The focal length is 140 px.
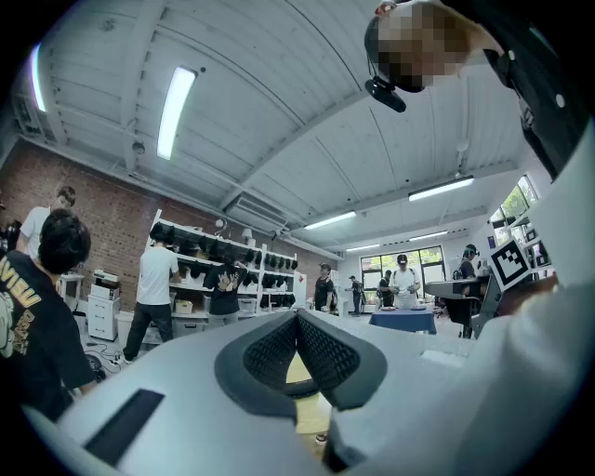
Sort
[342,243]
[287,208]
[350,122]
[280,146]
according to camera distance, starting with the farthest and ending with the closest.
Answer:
[342,243] → [287,208] → [280,146] → [350,122]

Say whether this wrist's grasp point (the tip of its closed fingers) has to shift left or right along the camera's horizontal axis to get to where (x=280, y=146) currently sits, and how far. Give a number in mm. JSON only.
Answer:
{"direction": "left", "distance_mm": 246}

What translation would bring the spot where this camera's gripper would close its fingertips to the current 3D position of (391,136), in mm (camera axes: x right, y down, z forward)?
(1271, -1483, 1326)

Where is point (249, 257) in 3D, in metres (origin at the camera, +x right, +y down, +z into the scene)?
(-0.944, 0.333, 2.671)

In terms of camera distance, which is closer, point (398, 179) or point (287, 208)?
point (398, 179)

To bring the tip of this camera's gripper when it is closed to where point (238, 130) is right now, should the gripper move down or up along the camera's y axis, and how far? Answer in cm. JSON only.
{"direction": "up", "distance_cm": 153.5}

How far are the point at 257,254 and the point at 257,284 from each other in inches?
25.16

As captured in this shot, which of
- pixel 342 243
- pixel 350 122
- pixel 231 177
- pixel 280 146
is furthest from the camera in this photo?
pixel 342 243

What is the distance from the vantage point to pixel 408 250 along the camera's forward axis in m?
5.154

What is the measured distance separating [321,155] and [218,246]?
2.337m

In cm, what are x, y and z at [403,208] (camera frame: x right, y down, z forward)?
(268.6, -82.2, 302.2)

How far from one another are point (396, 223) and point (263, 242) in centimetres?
405.2

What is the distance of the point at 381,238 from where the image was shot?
15.107 ft

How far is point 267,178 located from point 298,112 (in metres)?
1.322

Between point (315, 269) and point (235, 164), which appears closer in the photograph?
point (235, 164)

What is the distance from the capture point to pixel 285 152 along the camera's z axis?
1653 millimetres

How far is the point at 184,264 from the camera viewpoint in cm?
196.6

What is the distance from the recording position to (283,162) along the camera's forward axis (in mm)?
2074

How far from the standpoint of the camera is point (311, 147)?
1.794 metres

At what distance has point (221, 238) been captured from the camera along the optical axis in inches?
92.20

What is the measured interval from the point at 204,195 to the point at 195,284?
2.114 metres

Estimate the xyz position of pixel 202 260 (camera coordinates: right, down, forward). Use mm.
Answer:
(-1528, 315, 1992)

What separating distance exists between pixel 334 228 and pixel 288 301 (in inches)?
103.16

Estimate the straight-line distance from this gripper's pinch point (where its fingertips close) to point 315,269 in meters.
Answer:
5.760

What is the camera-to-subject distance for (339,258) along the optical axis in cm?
628.1

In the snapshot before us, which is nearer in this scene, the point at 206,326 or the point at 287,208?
the point at 206,326

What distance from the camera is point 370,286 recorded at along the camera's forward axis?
5776mm
